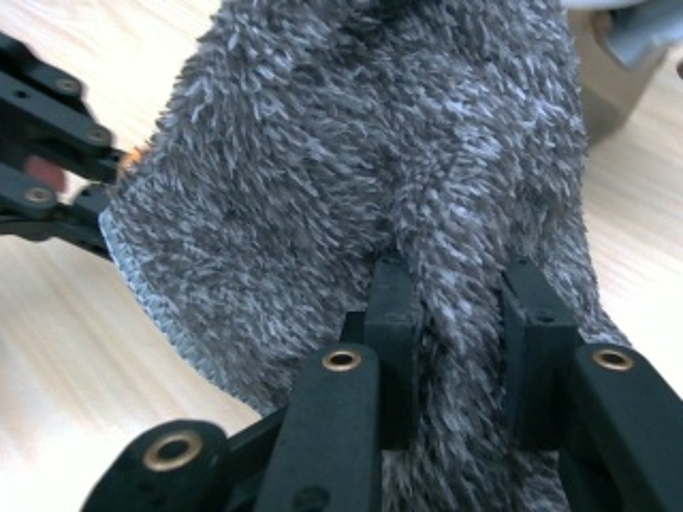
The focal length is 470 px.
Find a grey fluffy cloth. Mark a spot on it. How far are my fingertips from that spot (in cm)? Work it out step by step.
Where the fingertips would meet: pixel (447, 282), depth ≈ 11.2 cm
Grey fluffy cloth: pixel (372, 129), depth ≈ 9.9 cm
Ahead = object depth − fingertip depth = 9.9 − 11.2 = -1.3 cm
Right of the fingertips ≈ -1.7 cm
Down from the fingertips ≈ -3.4 cm
Distance = √(ahead² + right² + down²) = √((-1.3)² + (-1.7)² + (-3.4)²) = 4.0 cm
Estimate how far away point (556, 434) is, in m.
0.078
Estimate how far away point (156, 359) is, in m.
0.219
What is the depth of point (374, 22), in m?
0.099
